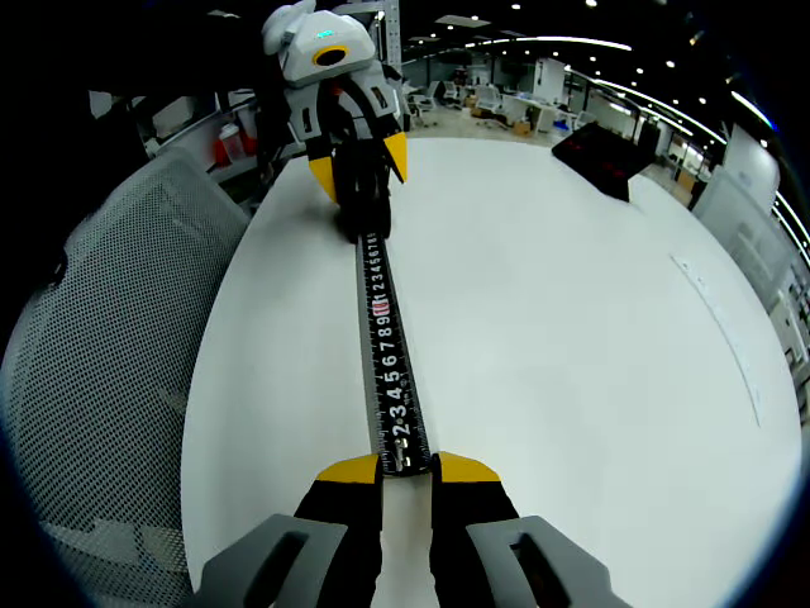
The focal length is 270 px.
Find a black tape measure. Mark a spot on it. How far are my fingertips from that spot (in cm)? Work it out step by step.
Where the fingertips would meet: pixel (416, 445), depth: about 12.5 cm
Black tape measure: pixel (403, 449), depth: about 11.8 cm
Ahead = object depth - fingertip depth = 11.8 - 12.5 = -0.7 cm
Right of the fingertips: about -0.6 cm
Down from the fingertips: about -0.2 cm
Distance = sqrt(ahead^2 + right^2 + down^2) = sqrt((-0.7)^2 + (-0.6)^2 + (-0.2)^2) = 0.9 cm
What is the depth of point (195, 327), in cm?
19.8
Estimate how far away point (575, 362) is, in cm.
15.3
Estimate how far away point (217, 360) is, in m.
0.16
